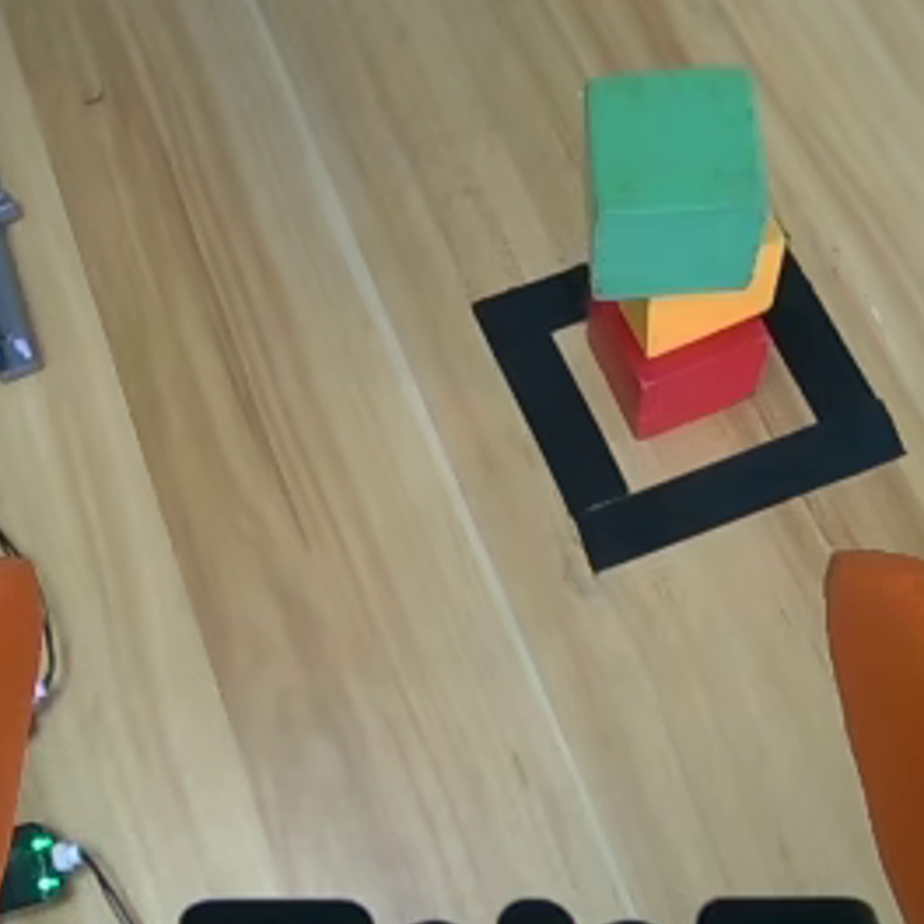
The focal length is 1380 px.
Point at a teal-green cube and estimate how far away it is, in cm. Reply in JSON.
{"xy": [680, 190], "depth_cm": 32.2}
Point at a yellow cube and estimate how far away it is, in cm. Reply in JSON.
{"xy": [666, 323], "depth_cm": 37.1}
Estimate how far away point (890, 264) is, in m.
0.438
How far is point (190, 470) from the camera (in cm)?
44.6
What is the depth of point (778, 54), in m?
0.472
